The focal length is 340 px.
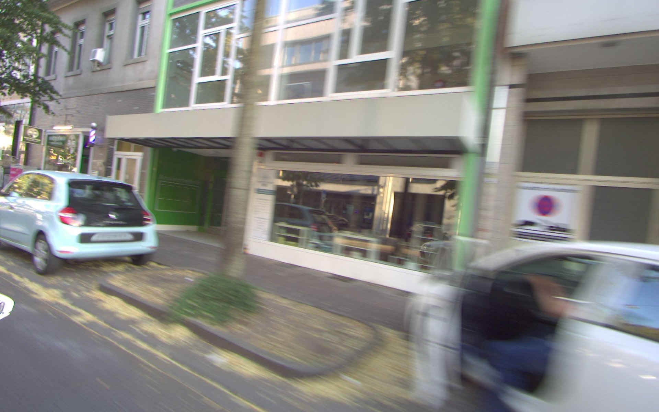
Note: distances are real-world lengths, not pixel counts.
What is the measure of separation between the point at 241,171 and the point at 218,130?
352cm

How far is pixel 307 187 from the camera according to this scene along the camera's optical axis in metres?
13.7

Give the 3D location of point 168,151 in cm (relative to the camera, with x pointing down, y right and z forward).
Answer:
(-199, -530, 1105)

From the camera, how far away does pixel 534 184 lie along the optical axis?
6468mm

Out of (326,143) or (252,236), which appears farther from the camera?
(252,236)

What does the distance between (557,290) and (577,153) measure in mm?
4641

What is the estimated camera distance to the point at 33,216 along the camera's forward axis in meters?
5.23

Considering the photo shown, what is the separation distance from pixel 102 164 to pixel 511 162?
13.2 m

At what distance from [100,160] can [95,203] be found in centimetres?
843

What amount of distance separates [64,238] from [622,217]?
8961 millimetres

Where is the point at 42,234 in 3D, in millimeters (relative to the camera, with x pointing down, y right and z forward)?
(288, -4565, 5354)

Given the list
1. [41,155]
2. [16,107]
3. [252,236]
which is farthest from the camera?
[16,107]

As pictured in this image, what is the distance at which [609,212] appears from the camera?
585cm

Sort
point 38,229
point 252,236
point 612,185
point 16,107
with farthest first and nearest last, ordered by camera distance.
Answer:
1. point 16,107
2. point 252,236
3. point 612,185
4. point 38,229

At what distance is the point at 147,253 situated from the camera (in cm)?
614

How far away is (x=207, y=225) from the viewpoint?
12095 millimetres

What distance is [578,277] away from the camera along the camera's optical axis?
3.43 meters

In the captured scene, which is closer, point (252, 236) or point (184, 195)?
point (252, 236)

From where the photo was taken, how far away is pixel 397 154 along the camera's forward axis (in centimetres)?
668

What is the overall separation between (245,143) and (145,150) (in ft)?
28.3

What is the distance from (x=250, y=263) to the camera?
7461mm

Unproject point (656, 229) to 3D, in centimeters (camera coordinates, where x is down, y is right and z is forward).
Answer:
(22, 530, 552)
